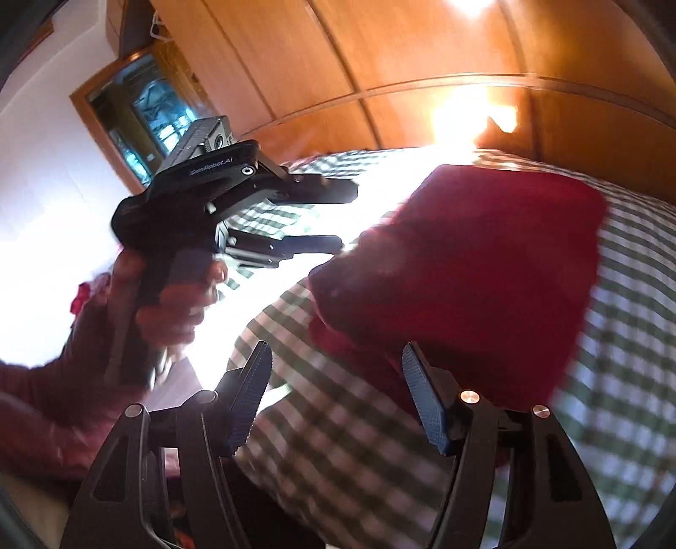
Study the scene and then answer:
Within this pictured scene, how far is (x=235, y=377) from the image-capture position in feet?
0.28

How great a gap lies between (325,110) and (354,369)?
670 millimetres

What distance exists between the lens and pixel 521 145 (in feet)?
1.17

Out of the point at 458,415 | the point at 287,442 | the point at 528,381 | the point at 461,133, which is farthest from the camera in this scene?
the point at 461,133

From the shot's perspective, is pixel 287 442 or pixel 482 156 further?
pixel 482 156

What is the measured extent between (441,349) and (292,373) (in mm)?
138

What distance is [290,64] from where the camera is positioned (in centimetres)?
53.0

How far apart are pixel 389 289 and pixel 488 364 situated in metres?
0.10

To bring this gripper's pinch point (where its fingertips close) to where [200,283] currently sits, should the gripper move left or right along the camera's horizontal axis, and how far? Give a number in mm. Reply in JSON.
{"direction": "left", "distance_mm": 93}

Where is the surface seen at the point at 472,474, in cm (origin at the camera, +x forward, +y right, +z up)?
(4.5, 3.3, -4.7)

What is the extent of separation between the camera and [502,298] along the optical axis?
162 millimetres

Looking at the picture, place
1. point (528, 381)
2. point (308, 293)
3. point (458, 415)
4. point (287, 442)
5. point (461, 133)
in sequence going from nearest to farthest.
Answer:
point (458, 415), point (528, 381), point (287, 442), point (308, 293), point (461, 133)

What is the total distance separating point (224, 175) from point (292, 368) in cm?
18.3

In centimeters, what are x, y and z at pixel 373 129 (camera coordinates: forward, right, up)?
(56.3, 8.3, 38.1)

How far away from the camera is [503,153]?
0.38m

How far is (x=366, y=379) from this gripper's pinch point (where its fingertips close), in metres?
0.08

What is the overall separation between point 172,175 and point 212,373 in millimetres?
245

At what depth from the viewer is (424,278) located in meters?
0.20

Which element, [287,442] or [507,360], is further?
[287,442]

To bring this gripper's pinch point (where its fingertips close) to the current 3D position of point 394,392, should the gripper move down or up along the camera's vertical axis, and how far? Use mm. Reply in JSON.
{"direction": "down", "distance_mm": 45}

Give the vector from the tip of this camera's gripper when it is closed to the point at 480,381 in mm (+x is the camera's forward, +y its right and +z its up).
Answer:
(11, 88, -26)

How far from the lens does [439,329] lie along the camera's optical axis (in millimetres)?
173

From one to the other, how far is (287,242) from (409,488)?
8.26 inches

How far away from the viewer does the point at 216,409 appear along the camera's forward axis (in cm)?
6.9

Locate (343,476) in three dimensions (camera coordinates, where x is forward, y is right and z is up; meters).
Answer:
(0.151, 0.003, -0.140)

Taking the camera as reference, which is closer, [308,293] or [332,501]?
[332,501]

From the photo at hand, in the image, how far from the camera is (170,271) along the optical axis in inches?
5.69
